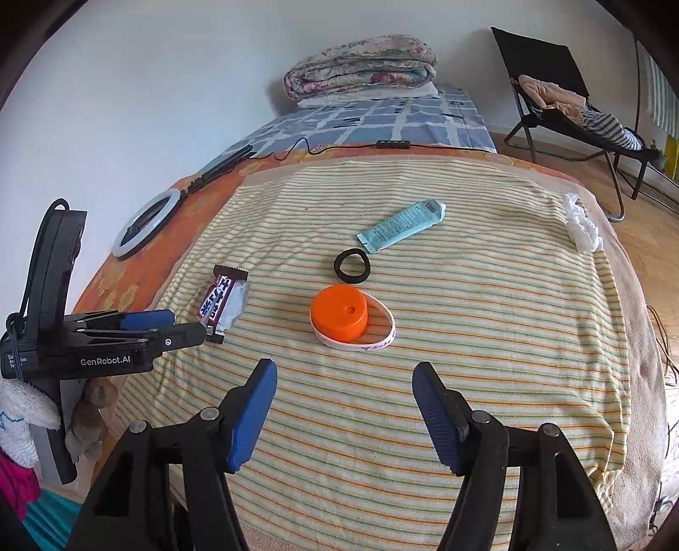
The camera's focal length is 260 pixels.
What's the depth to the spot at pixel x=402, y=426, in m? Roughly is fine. 0.16 m
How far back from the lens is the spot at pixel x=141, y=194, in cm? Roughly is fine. 60 cm
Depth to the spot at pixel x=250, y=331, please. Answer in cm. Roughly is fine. 23 cm
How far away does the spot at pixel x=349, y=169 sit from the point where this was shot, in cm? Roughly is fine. 37 cm
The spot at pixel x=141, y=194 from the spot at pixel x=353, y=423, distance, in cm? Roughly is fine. 88 cm
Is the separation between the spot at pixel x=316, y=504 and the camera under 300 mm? yes
